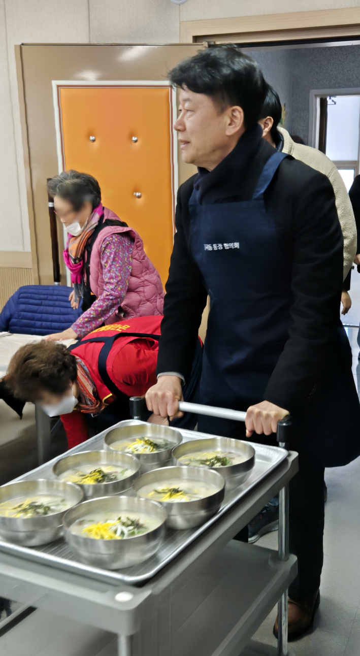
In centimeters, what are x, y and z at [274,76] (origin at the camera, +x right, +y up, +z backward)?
(103, 272, -645)

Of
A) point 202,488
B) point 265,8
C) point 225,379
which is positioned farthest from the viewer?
point 265,8

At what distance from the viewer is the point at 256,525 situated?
222 centimetres

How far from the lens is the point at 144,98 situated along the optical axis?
12.0ft

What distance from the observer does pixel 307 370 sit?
4.28 feet

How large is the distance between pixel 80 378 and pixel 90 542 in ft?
4.68

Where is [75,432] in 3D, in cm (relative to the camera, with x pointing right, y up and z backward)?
(-43, -43, -245)

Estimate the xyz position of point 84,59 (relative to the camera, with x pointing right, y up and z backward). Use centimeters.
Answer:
(-58, 164, -366)

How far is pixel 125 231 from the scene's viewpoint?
260cm

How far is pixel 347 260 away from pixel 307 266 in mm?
1014

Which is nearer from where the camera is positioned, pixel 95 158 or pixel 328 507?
pixel 328 507

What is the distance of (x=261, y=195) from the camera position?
133cm

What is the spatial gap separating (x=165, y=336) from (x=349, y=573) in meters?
1.12

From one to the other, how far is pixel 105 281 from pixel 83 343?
1.27 ft

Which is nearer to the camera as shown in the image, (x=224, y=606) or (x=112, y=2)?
(x=224, y=606)

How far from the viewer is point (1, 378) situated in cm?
222

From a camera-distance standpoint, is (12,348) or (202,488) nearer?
(202,488)

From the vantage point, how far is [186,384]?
7.61ft

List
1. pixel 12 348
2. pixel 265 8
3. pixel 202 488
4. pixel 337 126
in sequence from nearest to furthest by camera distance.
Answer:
1. pixel 202 488
2. pixel 12 348
3. pixel 265 8
4. pixel 337 126

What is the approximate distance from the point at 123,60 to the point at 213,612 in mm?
3283

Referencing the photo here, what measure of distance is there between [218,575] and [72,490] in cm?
51

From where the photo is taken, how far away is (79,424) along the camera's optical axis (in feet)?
8.02

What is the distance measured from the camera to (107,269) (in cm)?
256
